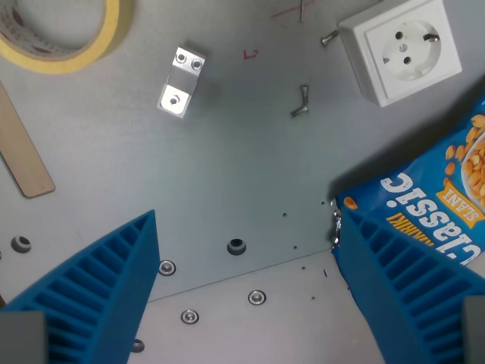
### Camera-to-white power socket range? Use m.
In this image, the depth of the white power socket is roughly 0.333 m.

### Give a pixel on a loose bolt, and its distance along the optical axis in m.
(305,95), 0.373 m

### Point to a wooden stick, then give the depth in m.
(18,148), 0.385 m

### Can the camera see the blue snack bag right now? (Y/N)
Y

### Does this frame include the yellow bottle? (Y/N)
N

